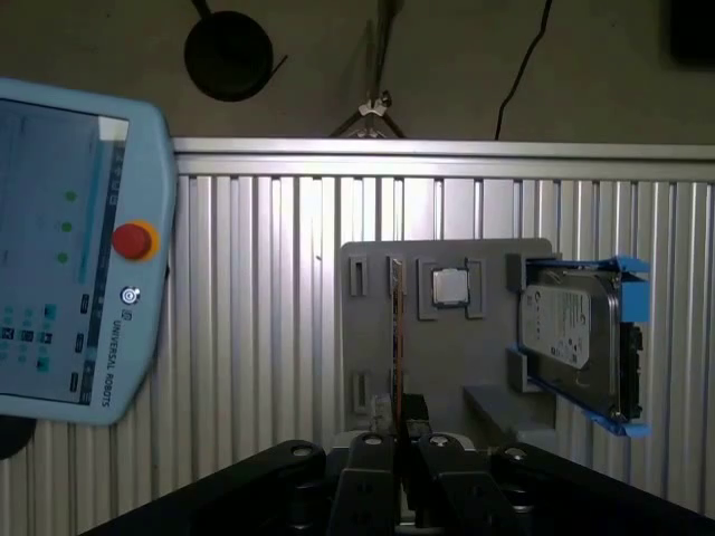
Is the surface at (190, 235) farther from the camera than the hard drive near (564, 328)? yes
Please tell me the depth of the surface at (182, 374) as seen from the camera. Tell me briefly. Close to 42.5 cm.
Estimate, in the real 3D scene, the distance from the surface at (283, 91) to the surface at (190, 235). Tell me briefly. Best guess: 91.4 cm.
